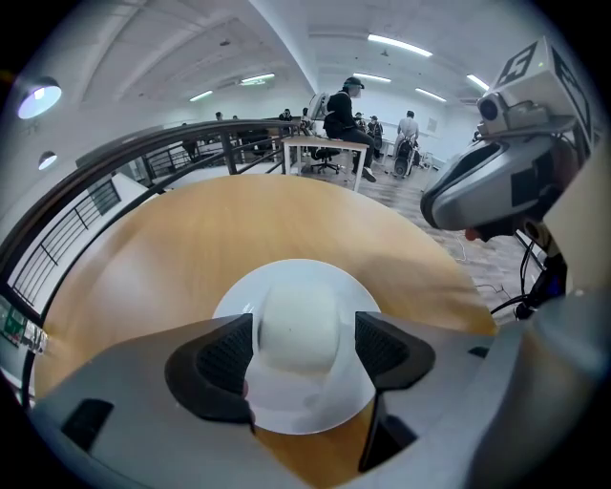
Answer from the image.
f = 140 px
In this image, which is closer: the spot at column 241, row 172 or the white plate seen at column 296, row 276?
the white plate seen at column 296, row 276
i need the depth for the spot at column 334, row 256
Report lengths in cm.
~17.6 centimeters
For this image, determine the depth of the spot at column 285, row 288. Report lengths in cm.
~13.4 centimeters
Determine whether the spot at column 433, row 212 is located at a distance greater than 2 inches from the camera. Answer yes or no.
yes
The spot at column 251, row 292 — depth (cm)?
~13.0 centimeters
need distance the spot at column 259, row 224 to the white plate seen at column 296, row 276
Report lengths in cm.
~11.8 centimeters
